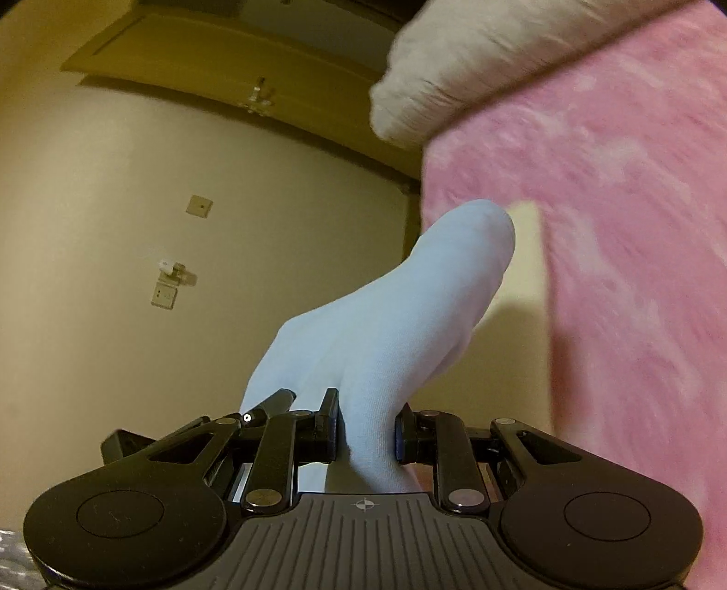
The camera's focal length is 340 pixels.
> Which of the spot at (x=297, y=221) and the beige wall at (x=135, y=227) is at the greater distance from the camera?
The spot at (x=297, y=221).
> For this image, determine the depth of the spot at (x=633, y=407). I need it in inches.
About 9 in.
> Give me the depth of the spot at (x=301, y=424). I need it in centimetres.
About 9 cm.
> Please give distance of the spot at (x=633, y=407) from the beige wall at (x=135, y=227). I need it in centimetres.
About 155 cm.
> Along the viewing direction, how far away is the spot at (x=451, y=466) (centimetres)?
About 7 cm.
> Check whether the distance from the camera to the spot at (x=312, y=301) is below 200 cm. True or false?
True.
